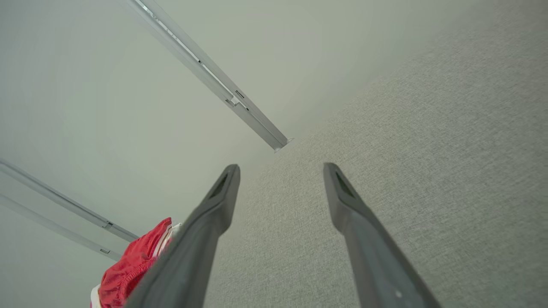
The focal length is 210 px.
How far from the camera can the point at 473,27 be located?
0.30 m

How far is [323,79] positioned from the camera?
687mm

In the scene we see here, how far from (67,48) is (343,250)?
0.96 m

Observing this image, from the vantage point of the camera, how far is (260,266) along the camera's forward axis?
27.3 cm

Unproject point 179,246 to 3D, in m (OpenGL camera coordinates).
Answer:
(-0.030, -0.029, -0.065)

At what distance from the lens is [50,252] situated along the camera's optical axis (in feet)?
2.42

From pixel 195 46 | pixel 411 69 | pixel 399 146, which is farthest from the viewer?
pixel 195 46

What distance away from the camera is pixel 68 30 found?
2.026 ft

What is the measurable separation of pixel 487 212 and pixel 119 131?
1.02 metres

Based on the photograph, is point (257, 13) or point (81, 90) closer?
point (257, 13)

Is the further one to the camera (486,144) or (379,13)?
(379,13)

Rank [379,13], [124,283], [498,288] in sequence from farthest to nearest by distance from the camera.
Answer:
[379,13] → [124,283] → [498,288]

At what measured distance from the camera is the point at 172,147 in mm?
850

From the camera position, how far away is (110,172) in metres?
0.93

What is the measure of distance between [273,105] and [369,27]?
36.9 cm

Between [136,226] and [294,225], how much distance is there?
46.72 inches

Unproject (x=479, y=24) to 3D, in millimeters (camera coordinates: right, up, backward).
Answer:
(301, 190, -293)

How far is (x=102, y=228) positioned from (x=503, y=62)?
1502 millimetres

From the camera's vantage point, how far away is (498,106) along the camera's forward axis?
0.633 feet

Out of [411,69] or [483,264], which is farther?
[411,69]

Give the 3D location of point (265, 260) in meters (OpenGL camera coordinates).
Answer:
(-0.012, -0.140, -0.274)

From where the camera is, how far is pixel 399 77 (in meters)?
0.34
